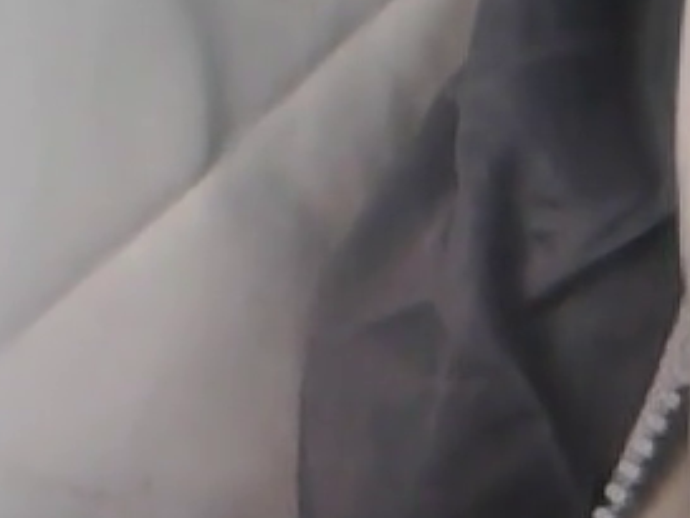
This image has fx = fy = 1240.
Is pixel (319,486) at a shallower depth than pixel (157,29)?
yes
Is pixel (499,372) at a shallower depth than pixel (241,253)?
yes
Need depth of pixel (183,49) from the camera.
17.8 cm
Find the real distance, not the image one, between pixel (319,486) and pixel (499,372).
2.6 cm
Could you estimate how far pixel (178,173) is from the camera?
17.5 cm
Judging from the image, how far is pixel (241,253) from pixel (183,49)?
3.0 cm
